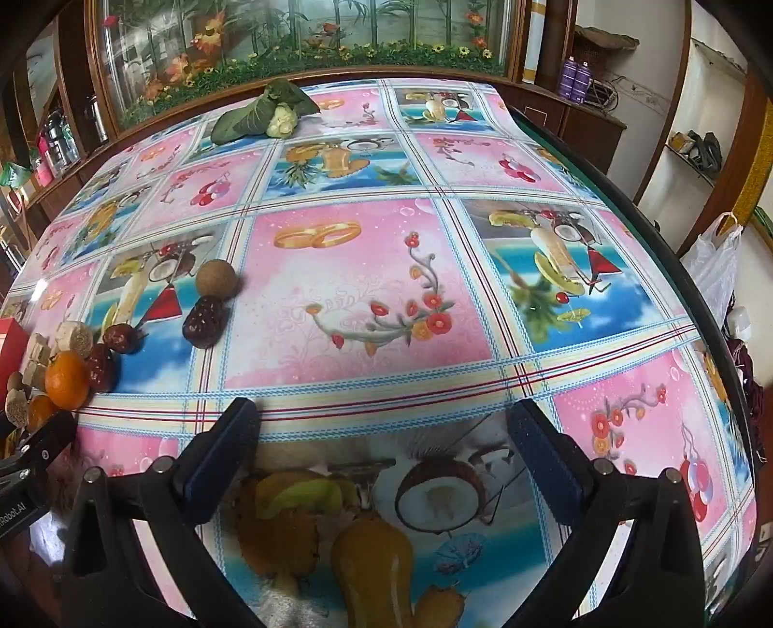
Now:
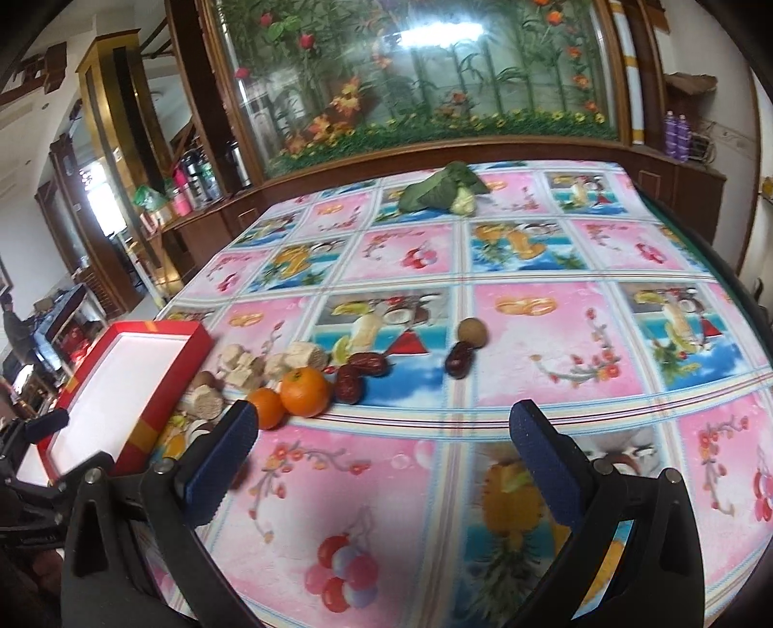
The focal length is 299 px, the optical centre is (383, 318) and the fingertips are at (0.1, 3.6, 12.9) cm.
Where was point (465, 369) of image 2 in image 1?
[211, 334]
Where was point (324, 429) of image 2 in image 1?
[88, 426]
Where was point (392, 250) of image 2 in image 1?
[188, 189]
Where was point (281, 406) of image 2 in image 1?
[49, 401]
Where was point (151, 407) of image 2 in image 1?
out of view
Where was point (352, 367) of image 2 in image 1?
[101, 346]
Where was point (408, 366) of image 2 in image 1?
[160, 335]
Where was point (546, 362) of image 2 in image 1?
[329, 314]
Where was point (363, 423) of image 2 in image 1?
[116, 417]
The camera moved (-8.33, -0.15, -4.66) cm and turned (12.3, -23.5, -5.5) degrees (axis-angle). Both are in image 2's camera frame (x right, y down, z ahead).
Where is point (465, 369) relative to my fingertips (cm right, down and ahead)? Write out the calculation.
Same point in image 1: (211, 334)
Lens distortion: too large to triangulate
Estimated depth ≈ 18.9 cm
Right of the camera ≈ 5.4 cm
Down from the camera ≈ 3.3 cm
Offset = (right, down, depth) - fingertips = (5.4, 3.3, 18.9) - (0.1, 3.6, 12.9) = (5.3, -0.3, 6.0) cm
Would closing now pinch that exact spot? no
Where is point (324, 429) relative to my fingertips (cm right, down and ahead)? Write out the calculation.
Same point in image 1: (88, 426)
Lens distortion: too large to triangulate
Estimated depth ≈ 18.8 cm
Right of the camera ≈ -3.9 cm
Down from the camera ≈ 7.4 cm
Offset = (right, down, depth) - fingertips = (-3.9, 7.4, 18.8) - (0.1, 3.6, 12.9) = (-4.0, 3.8, 5.9) cm
Would closing now pinch that exact spot? no
